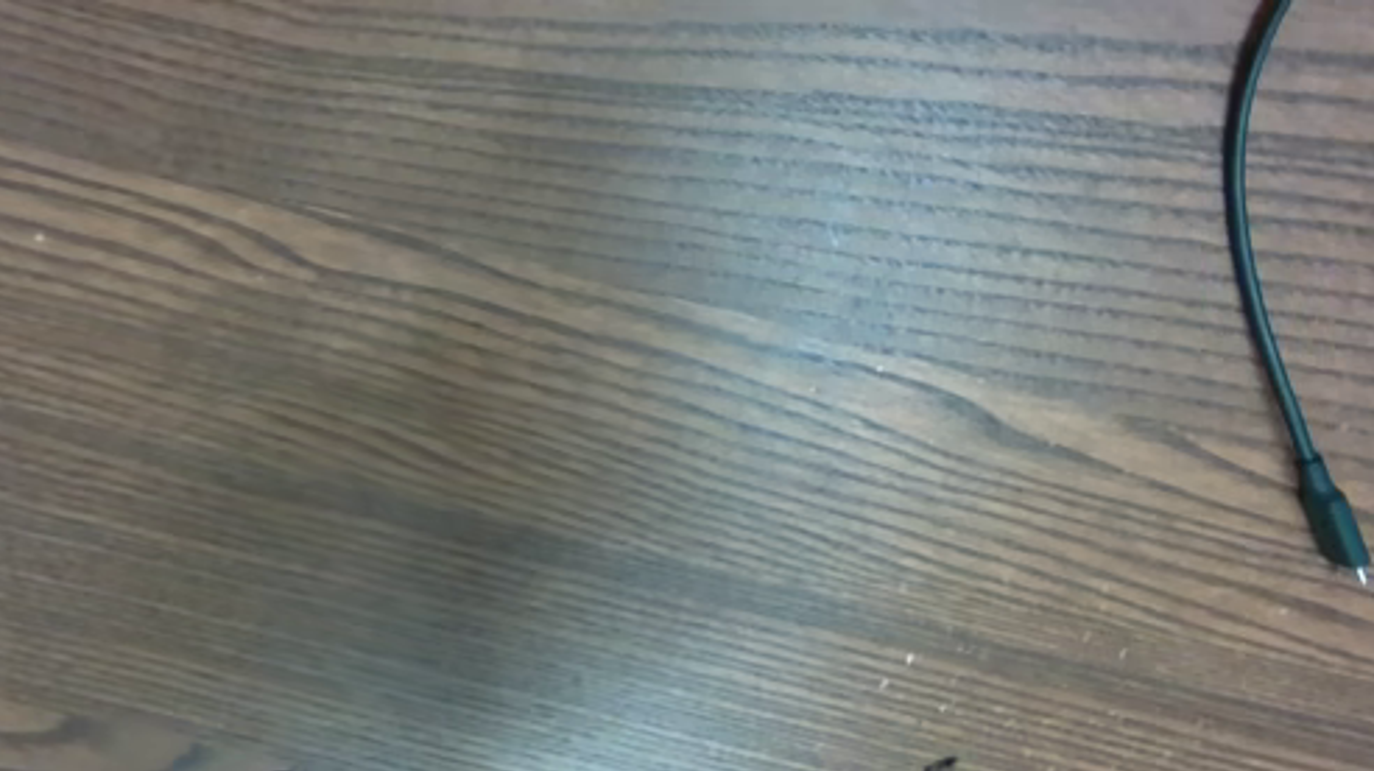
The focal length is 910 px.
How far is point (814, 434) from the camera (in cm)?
25.8
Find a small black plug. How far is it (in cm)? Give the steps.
Position in the image: (1325, 501)
Opposite edges: (1308, 461), (1351, 568)
Size in pixels = sqrt((1351 - 1308)^2 + (568 - 461)^2) = 115 px
Actual size ≈ 3.5 cm
Depth = focal length * actual size / size in pixels = 910 * 3.5 / 115 = 27.7 cm
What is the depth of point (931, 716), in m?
0.278
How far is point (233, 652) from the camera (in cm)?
27.2
